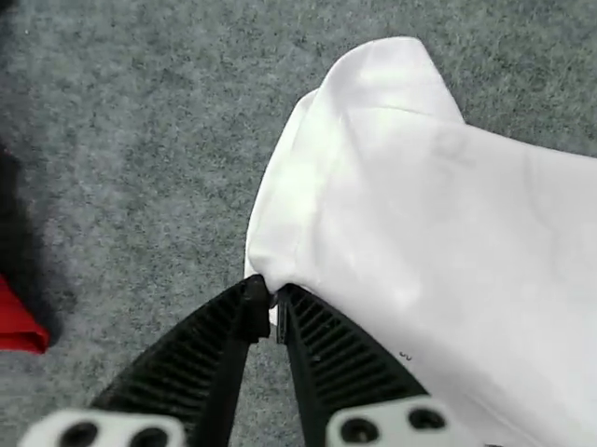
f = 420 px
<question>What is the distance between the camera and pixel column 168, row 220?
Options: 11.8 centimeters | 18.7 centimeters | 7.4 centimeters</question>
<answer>18.7 centimeters</answer>
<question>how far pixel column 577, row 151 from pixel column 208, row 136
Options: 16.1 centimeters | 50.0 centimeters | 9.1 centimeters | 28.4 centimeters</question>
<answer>16.1 centimeters</answer>
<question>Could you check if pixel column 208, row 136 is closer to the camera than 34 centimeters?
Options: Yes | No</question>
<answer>Yes</answer>
